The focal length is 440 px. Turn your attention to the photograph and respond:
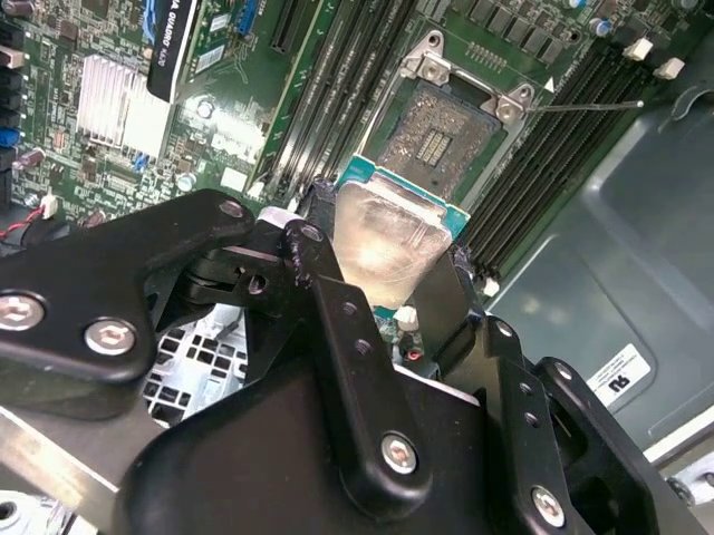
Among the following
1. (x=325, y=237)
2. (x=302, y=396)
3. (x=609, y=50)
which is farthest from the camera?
(x=609, y=50)

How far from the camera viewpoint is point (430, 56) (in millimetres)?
217

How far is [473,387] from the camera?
10.2 cm

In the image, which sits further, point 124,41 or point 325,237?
point 124,41

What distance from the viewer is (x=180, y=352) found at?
318mm

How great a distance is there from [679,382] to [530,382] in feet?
0.363

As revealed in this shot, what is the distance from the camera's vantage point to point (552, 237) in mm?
269

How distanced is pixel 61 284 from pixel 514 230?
10.13 inches

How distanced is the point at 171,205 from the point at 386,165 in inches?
6.80

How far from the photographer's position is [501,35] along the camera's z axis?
0.703 feet

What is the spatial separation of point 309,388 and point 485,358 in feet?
0.166

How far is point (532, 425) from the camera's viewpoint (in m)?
0.086

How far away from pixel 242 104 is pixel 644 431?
0.236m

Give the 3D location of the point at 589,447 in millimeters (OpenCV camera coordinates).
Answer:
(51, 40, 96)

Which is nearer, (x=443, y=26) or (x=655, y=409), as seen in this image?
(x=655, y=409)

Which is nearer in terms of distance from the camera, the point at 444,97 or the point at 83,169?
the point at 444,97

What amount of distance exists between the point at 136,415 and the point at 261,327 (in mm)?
46

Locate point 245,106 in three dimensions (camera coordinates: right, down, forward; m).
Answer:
(-0.058, -0.085, 0.236)

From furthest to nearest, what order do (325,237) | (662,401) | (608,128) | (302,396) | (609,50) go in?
(608,128), (609,50), (662,401), (325,237), (302,396)

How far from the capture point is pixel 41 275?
0.063 m

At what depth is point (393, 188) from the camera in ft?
0.460

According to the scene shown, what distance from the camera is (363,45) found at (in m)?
0.217

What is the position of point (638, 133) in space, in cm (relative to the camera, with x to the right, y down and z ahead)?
(15.4, -7.2, 23.8)
